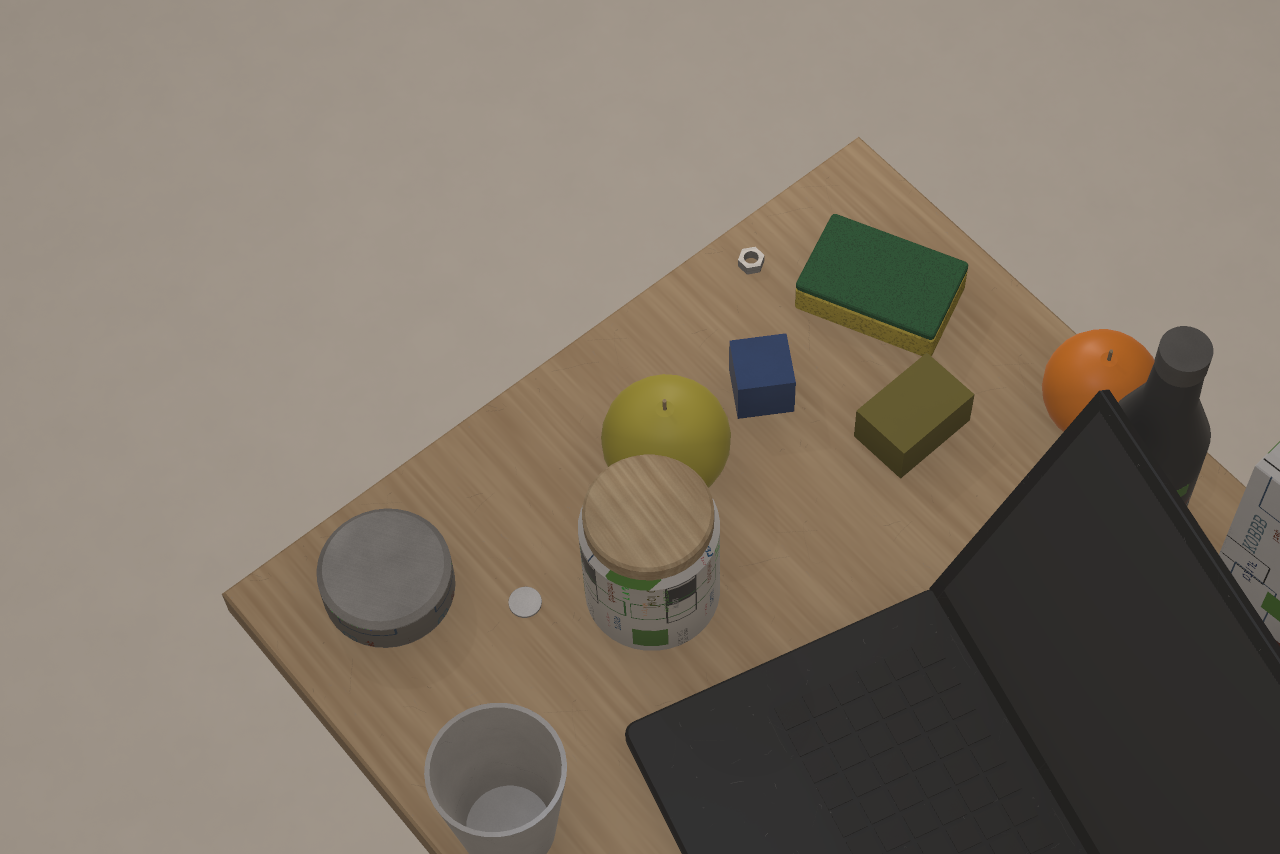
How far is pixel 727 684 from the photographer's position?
1.473 m

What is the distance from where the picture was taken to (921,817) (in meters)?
1.426

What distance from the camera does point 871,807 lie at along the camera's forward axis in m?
1.430

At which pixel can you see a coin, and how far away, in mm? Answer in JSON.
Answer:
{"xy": [525, 602], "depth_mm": 1516}

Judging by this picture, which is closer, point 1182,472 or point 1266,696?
point 1266,696

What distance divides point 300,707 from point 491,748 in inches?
43.95

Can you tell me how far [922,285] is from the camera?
5.219 ft

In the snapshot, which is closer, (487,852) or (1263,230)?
(487,852)

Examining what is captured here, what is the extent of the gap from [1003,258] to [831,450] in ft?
4.040

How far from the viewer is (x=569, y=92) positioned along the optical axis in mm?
2879

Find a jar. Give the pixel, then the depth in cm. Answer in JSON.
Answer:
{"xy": [650, 552], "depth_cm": 140.6}

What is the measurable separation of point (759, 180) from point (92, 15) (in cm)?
86.4

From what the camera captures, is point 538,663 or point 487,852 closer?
point 487,852

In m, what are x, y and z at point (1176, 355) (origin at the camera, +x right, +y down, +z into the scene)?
(0.298, -0.040, 1.325)

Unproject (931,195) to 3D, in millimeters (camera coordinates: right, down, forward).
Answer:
(341, -271, 2789)

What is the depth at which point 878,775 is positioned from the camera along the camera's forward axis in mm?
1441

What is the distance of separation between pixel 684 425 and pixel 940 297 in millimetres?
214

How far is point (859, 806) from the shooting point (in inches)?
56.34

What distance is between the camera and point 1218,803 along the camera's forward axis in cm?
132.5
